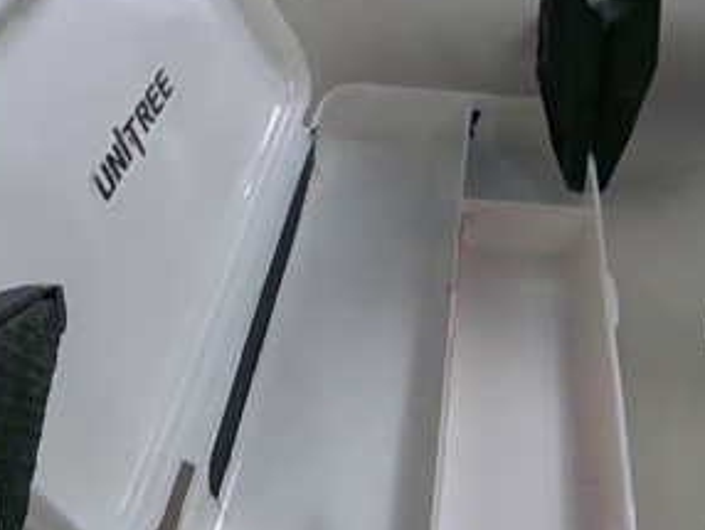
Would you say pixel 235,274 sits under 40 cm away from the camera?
Yes
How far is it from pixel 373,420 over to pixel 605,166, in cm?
10.7 cm
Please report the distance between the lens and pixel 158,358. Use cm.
21.4 cm
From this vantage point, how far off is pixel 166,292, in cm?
22.2 cm
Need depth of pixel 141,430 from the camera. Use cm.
20.2 cm
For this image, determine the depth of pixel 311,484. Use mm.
220 mm
